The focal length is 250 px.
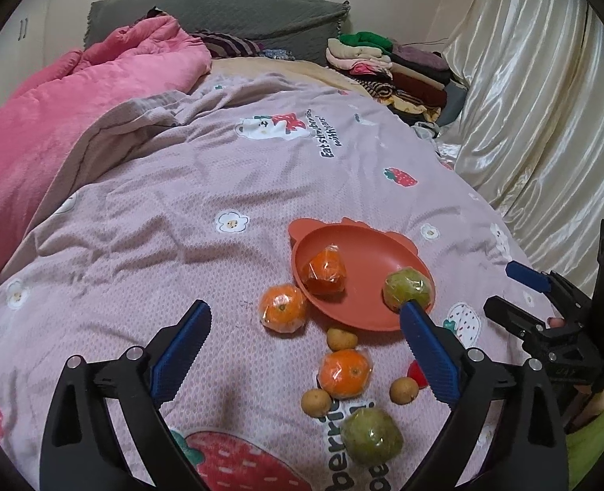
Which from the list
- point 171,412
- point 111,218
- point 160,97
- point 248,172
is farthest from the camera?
point 160,97

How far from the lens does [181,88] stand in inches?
17.14

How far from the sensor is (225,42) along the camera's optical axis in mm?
1067

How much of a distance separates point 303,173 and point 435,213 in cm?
22.3

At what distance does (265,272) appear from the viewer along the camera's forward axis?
22.8cm

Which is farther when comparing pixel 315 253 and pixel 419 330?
pixel 315 253

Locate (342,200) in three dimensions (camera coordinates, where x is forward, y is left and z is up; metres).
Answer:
(0.324, -0.054, 0.061)

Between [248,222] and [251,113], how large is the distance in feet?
1.104

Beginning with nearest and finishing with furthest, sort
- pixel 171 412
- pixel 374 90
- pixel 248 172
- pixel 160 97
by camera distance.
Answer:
pixel 171 412 → pixel 248 172 → pixel 160 97 → pixel 374 90

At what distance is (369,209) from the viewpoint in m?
0.326

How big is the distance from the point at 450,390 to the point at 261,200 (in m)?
0.257

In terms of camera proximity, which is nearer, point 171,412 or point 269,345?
point 171,412

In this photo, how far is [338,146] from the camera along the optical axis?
44.2 centimetres

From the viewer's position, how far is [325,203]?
12.16 inches

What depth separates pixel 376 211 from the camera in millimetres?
328

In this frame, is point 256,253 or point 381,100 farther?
point 381,100

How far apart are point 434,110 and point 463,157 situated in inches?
22.59

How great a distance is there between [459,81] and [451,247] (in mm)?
1921

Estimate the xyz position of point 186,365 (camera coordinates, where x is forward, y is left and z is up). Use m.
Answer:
(0.082, 0.046, -0.048)

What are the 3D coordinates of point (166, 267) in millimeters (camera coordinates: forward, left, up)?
(206, 128, -22)

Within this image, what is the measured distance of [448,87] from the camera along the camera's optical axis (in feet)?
4.453

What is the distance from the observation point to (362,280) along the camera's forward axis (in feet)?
0.826

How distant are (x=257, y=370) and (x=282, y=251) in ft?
0.404
